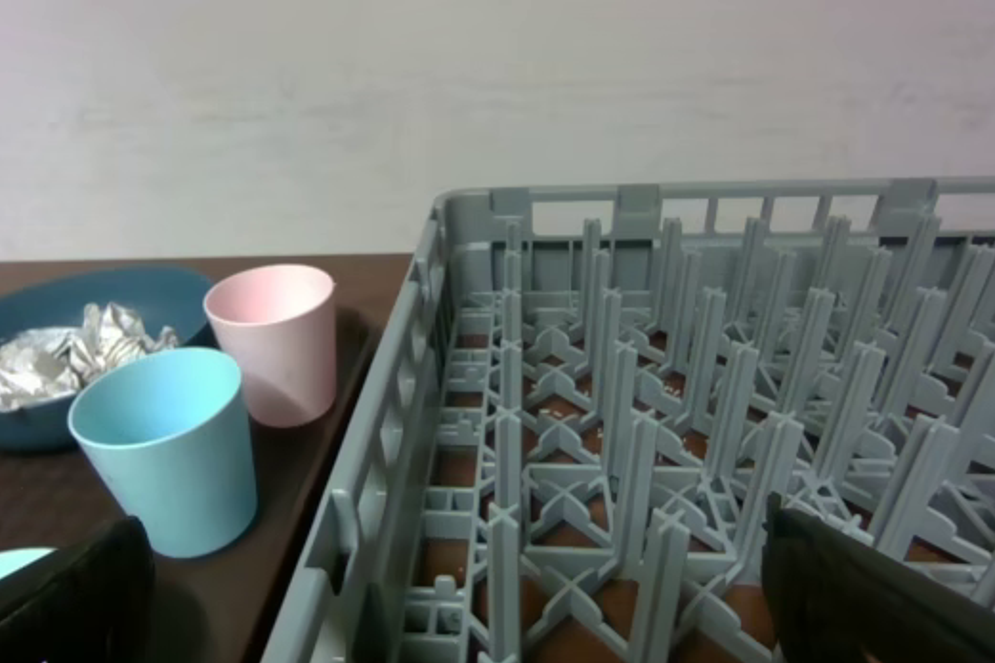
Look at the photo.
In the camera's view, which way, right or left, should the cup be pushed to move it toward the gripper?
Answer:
Right.
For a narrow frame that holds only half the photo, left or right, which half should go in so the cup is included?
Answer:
Left.
